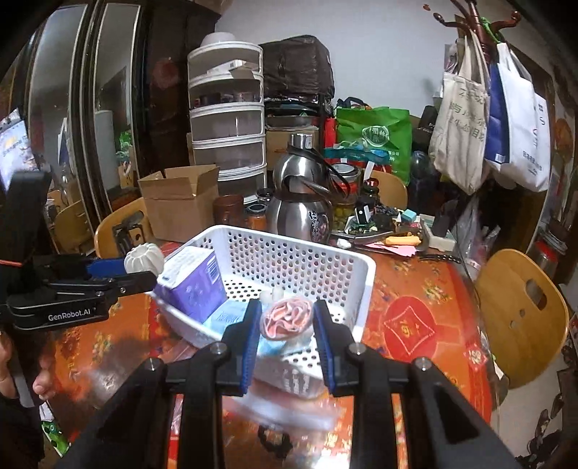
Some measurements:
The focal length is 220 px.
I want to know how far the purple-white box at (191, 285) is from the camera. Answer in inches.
10.9 in

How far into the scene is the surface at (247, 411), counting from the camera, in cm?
23.4 cm

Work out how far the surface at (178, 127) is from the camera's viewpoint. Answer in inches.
40.2 in

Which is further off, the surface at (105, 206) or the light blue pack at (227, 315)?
the surface at (105, 206)

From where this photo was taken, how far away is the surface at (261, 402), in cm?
23.5 cm

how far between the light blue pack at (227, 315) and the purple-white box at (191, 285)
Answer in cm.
7.4 cm

